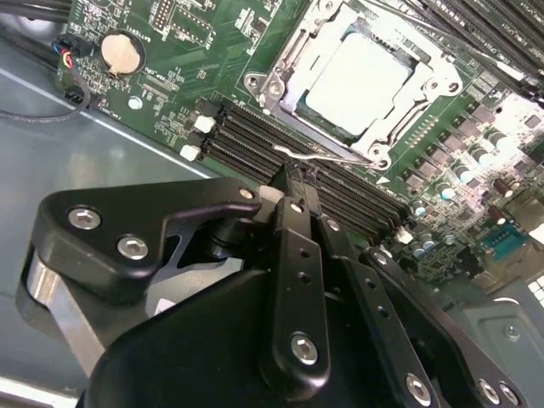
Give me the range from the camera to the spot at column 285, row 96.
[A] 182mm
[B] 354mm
A
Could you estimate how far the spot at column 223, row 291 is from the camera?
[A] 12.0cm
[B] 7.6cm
B
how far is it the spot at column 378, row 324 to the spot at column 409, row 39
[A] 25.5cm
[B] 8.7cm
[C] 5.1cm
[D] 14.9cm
D
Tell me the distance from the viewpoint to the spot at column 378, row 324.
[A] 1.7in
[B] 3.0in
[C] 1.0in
B
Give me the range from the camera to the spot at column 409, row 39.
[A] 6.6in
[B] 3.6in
A
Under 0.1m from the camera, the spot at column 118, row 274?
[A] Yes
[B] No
A
